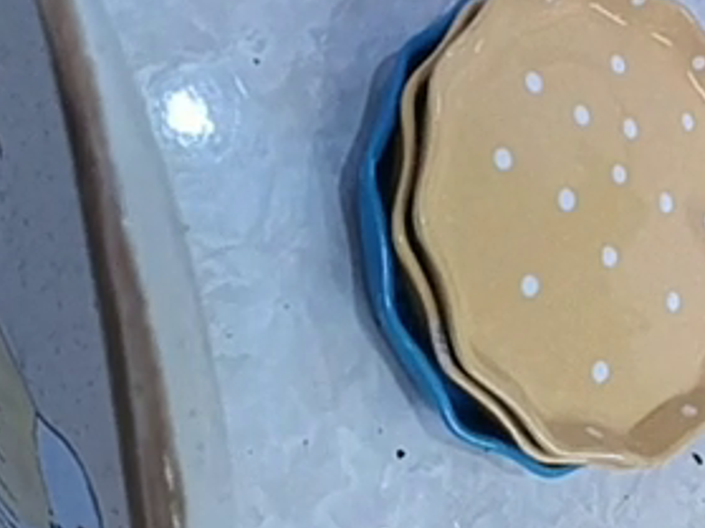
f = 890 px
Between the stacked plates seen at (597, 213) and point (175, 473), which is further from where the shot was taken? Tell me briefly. Farther: the stacked plates seen at (597, 213)
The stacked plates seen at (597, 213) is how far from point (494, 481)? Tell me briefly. roughly 11.3 cm
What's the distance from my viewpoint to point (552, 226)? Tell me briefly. Close to 33.2 cm.
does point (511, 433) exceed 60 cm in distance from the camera no
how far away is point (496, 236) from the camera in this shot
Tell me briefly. Close to 31.9 cm.
